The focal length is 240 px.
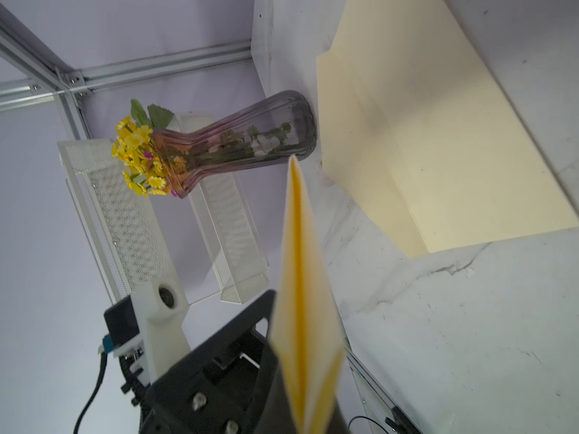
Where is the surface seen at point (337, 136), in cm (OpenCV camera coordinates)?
(4.9, -7.6, 24.2)

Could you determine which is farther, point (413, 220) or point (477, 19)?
point (413, 220)

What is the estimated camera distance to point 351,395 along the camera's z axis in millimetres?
667

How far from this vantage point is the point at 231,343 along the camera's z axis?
0.141m

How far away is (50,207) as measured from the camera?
0.509m

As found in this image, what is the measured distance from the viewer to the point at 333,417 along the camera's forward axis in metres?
0.060

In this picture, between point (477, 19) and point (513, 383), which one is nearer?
point (477, 19)

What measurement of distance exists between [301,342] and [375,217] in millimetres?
183

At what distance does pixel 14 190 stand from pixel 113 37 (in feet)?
1.108

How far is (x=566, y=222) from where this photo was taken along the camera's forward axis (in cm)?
11.8

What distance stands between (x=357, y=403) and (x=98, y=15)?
3.170 feet

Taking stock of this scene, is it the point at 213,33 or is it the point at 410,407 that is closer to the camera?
the point at 410,407

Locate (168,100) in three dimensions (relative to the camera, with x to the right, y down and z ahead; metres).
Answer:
(-0.274, -0.250, 0.563)

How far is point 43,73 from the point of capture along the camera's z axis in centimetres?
44.8

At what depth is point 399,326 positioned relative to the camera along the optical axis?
32.3 cm

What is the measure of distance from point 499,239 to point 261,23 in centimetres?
48.6

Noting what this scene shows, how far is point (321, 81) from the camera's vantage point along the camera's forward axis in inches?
9.73

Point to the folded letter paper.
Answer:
[304, 285]
